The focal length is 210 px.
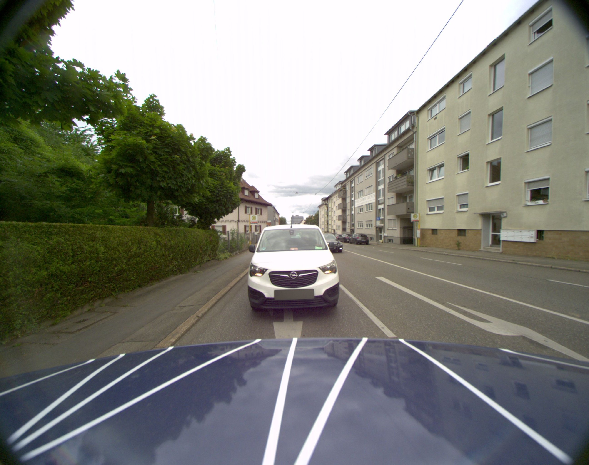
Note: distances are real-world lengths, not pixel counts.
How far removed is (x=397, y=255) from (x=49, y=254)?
15049 mm

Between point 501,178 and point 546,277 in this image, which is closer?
point 546,277

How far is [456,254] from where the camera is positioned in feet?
46.1

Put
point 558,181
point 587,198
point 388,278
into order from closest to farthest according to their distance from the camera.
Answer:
point 388,278 → point 587,198 → point 558,181

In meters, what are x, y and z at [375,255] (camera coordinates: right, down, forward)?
(5.52, 1.41, 14.24)

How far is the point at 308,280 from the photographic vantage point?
3.52 meters

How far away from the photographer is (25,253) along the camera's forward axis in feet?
9.59

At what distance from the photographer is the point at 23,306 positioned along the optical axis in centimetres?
287

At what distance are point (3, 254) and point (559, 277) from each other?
14.0 meters

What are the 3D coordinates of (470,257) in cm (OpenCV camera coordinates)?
(1048, 138, 1240)

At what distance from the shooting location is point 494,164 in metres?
14.1

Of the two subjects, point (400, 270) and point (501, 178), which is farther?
point (501, 178)

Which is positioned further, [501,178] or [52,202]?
[501,178]

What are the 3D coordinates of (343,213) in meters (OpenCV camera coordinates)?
(11.54, -5.09, 50.09)

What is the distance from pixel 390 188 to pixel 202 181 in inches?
915

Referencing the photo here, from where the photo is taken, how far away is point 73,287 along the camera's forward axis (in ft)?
11.5

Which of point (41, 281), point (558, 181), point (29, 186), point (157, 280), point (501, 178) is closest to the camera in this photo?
point (41, 281)

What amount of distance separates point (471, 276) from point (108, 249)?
10599 millimetres

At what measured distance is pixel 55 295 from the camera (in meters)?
3.25

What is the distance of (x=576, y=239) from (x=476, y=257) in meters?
3.85

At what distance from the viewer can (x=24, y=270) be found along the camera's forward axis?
2.86 meters

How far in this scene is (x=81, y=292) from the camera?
12.1 feet

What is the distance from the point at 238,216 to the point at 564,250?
93.2ft
